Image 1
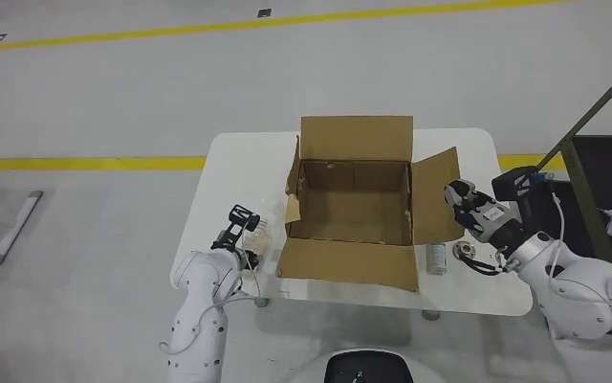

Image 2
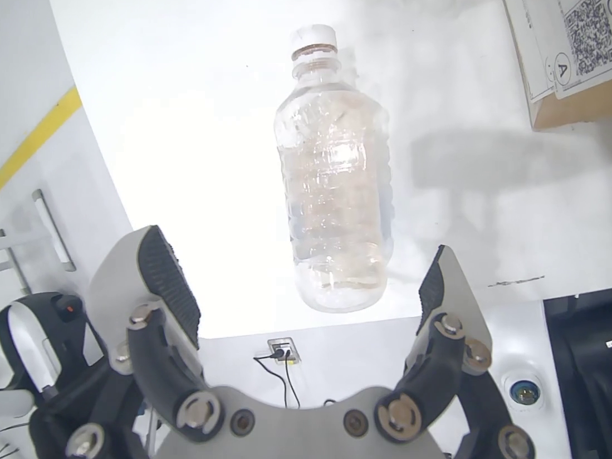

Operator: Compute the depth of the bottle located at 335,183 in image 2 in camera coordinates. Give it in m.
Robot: Approx. 0.158 m
